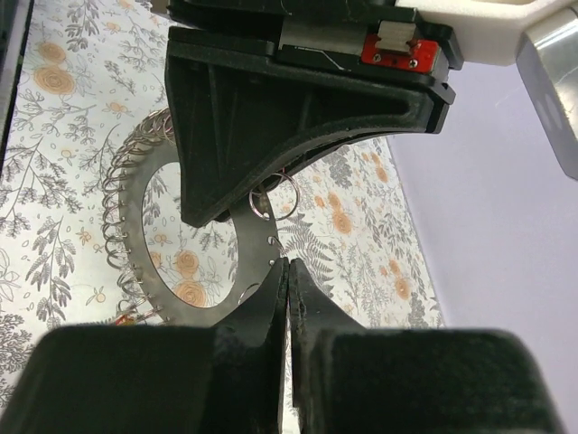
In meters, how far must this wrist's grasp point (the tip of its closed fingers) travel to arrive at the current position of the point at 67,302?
0.271

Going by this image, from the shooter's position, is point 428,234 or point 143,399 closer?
point 143,399

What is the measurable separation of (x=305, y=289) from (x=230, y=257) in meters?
0.353

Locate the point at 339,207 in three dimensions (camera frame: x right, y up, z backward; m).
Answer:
(0.084, 0.024, -0.632)

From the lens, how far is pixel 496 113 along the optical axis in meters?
0.700

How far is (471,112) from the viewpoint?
29.15 inches

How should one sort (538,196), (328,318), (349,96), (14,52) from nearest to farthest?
(328,318) < (349,96) < (14,52) < (538,196)

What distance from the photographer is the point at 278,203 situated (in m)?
0.541

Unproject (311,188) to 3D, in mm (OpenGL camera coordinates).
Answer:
(32, 55, -604)

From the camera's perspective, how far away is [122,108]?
0.437m

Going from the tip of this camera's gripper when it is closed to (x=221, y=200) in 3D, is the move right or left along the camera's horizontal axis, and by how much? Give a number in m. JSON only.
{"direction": "left", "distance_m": 0.031}

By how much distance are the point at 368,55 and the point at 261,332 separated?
79 millimetres

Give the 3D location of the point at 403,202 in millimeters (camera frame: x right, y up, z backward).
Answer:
(248, 42, -789)

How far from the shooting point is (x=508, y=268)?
0.649 m

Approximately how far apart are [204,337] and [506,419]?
2.7cm

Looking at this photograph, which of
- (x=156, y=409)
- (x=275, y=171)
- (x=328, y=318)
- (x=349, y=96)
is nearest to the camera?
(x=156, y=409)

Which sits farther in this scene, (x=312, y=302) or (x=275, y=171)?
(x=275, y=171)

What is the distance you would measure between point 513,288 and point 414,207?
26.5 centimetres

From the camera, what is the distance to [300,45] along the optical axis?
0.108 meters

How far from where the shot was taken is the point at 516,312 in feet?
2.064

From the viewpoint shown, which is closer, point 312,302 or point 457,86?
point 312,302

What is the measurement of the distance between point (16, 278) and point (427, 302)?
64.1cm

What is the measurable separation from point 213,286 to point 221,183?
0.285m

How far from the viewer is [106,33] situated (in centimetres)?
46.9

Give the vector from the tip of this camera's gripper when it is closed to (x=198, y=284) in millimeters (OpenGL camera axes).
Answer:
(-107, -54, -256)

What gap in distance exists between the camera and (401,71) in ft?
0.313

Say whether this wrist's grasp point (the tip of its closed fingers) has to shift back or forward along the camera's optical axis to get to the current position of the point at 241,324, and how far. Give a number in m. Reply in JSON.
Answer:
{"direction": "back", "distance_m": 0.070}
